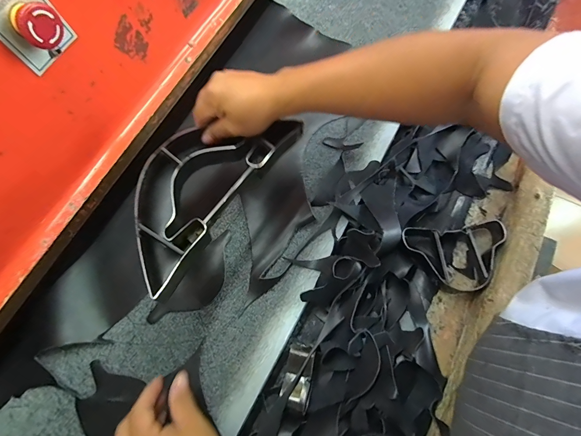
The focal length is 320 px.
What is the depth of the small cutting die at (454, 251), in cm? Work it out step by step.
Edge pixels: (403, 244), (506, 236)
True span ≈ 14.0 cm
Span in the image = √((506 - 403)² + (244 - 236)²) = 103 px
Distance from the camera = focal length · true span / span in the image = 320 · 14.0 / 103 = 43.5 cm
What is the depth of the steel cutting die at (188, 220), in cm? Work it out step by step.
Edge pixels: (300, 121), (153, 299)
True span ≈ 27.5 cm
Span in the image = √((300 - 153)² + (299 - 121)²) = 231 px
Distance from the camera = focal length · true span / span in the image = 320 · 27.5 / 231 = 38.1 cm
